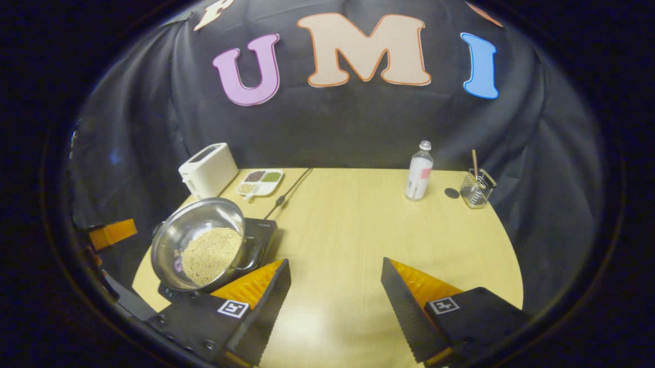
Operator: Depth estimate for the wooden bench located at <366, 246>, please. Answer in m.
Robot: Roughly 0.380 meters.
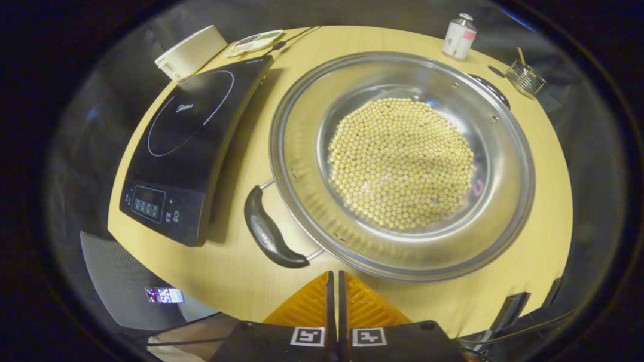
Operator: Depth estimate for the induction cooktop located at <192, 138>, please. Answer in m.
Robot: Roughly 0.214 meters.
